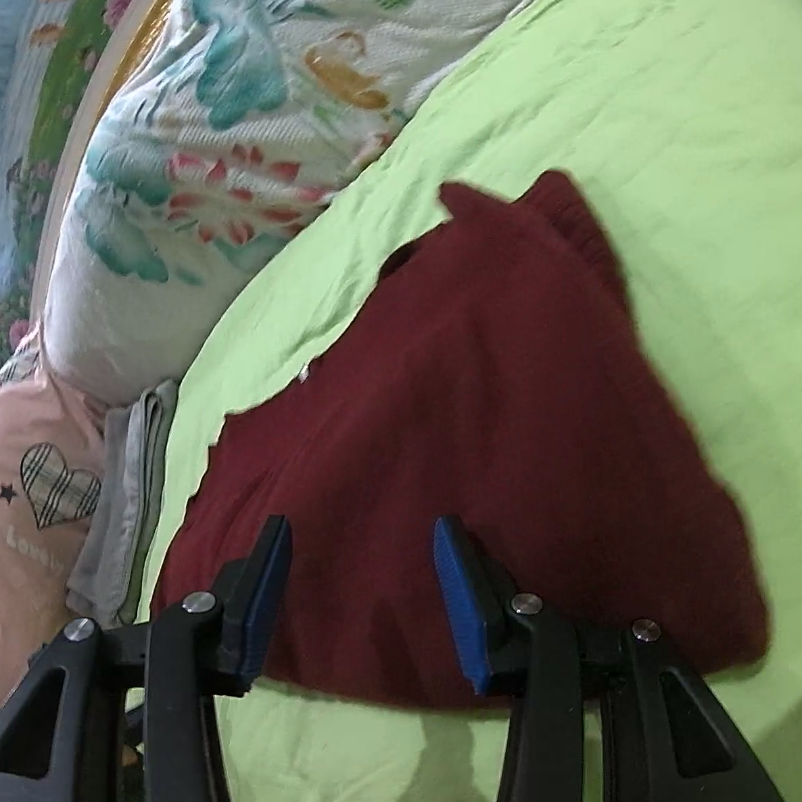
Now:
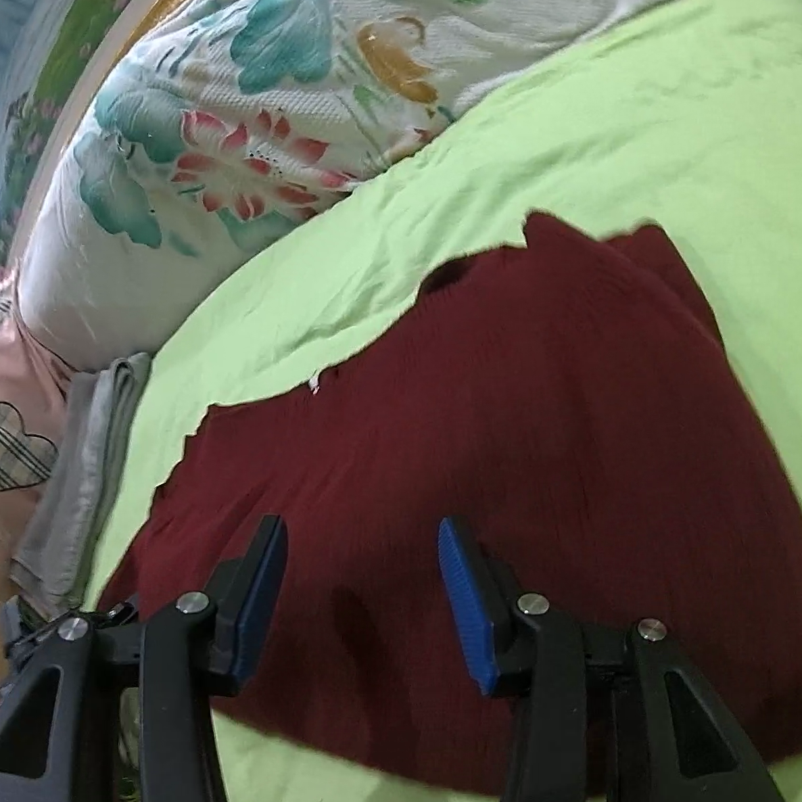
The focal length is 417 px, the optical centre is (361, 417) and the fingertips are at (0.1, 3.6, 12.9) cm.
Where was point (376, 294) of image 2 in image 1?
[355, 291]
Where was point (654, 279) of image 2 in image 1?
[551, 227]
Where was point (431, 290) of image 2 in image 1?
[386, 275]
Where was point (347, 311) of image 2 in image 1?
[333, 311]
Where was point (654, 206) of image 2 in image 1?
[569, 155]
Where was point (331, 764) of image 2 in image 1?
[346, 707]
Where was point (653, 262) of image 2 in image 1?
[551, 209]
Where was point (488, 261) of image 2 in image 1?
[429, 241]
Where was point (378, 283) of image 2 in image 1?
[355, 281]
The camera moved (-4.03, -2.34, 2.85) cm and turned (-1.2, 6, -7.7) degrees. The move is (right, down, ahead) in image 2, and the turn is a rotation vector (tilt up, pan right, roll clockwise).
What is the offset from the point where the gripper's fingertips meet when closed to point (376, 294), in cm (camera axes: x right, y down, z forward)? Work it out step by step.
In image 1: (355, 291)
Lens distortion: small
Corrected for the turn = (355, 291) rotated by (1.2, -6, 7.7) degrees = (329, 278)
Disparity in x = 329 - 376 = -47 px
Pixels from centre = 329 - 361 = -32 px
Depth = (focal length * move right - pixels from centre * move ahead) / disparity = (417 * (-4.03) - (-32) * 2.85) / (-47) = (-1680.51 - (-91.2)) / (-47) = -1589.31 / (-47) = 33.8 cm
Right of the camera ~ 1.3 cm
Down from the camera ~ -10.3 cm
From the fingertips = (right, down, depth) - fingertips = (1.3, -10.3, 33.8) - (0.1, 3.6, 12.9) = (1.2, -13.9, 20.9) cm
Between the fingers? no
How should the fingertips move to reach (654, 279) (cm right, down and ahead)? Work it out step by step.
In image 1: (551, 227)
Lens distortion: too large to triangulate
Estimated depth ~ 12.9 cm
Right of the camera ~ 11.7 cm
Down from the camera ~ -5.5 cm
From the fingertips = (right, down, depth) - fingertips = (11.7, -5.5, 12.9) - (0.1, 3.6, 12.9) = (11.6, -9.1, 0.0) cm
Between the fingers? no
